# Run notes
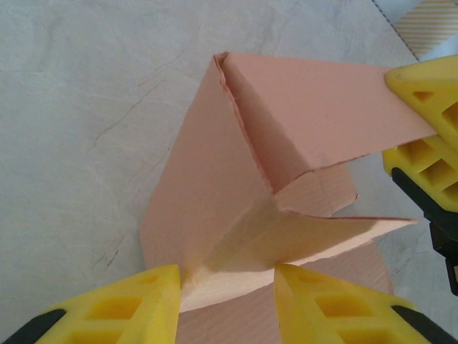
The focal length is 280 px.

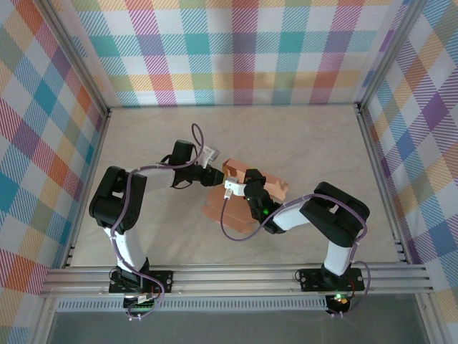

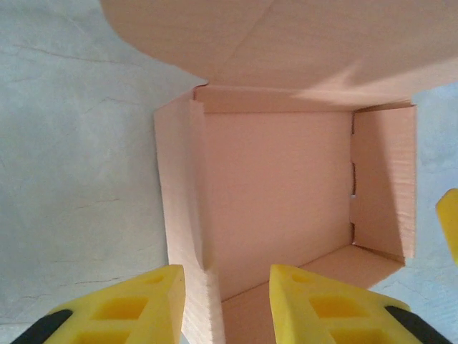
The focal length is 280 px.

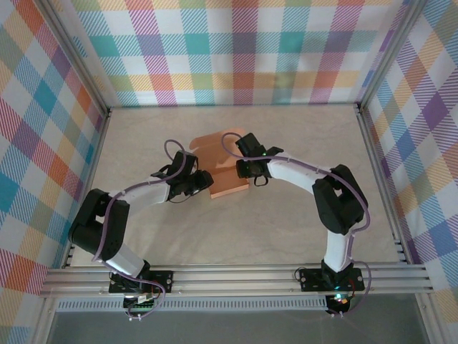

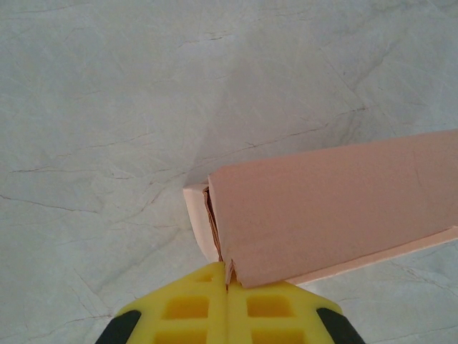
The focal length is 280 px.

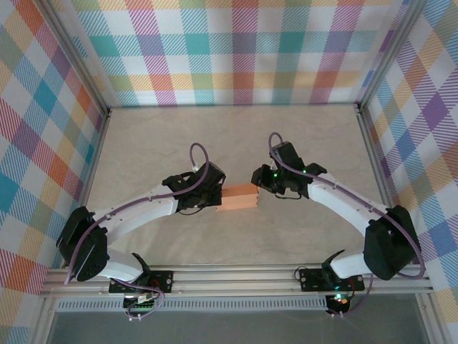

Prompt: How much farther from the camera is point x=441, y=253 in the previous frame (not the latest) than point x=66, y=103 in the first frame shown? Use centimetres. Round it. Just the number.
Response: 9

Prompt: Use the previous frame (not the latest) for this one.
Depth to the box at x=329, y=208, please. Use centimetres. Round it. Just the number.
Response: 9

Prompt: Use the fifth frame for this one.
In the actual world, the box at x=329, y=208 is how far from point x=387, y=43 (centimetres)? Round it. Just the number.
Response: 20

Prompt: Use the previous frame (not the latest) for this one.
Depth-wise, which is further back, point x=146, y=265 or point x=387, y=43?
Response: point x=387, y=43

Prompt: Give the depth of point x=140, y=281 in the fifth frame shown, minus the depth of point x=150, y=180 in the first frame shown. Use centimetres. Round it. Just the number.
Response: 3

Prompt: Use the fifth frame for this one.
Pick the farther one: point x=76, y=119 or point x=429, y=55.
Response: point x=429, y=55

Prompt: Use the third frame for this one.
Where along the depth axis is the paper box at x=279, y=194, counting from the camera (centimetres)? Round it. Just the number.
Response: 17

